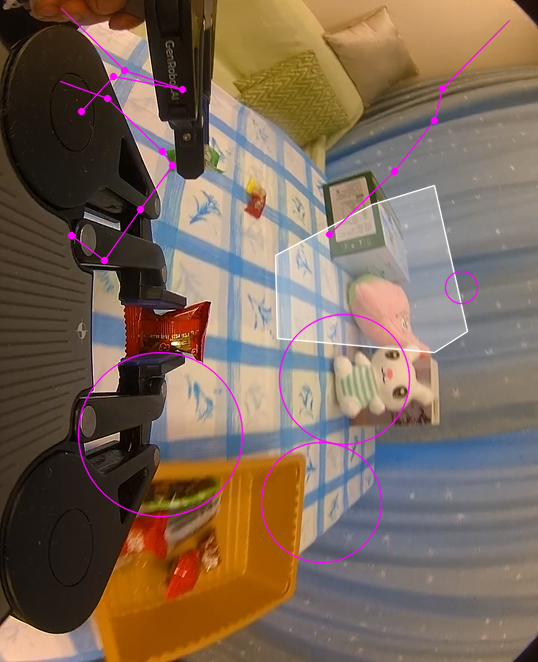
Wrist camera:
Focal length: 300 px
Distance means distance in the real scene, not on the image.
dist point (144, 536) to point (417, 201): 1.221m
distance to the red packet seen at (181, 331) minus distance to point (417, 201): -0.824m
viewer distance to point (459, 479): 0.591m
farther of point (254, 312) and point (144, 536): point (254, 312)
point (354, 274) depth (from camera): 0.719m
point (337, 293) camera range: 0.647m
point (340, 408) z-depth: 0.550m
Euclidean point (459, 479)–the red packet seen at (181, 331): 0.814m
